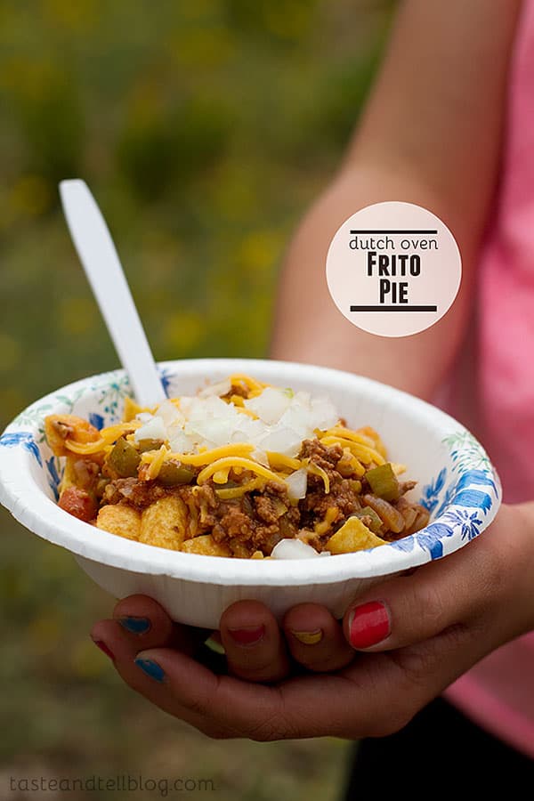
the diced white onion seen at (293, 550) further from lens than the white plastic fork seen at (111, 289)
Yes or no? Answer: No.
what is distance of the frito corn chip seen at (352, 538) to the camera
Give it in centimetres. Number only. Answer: 45.3
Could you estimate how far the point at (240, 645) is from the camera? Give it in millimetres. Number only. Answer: 453
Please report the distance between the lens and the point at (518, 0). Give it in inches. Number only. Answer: 23.5
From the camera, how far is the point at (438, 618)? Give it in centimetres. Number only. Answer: 45.9
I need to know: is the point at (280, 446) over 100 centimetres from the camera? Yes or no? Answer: No.
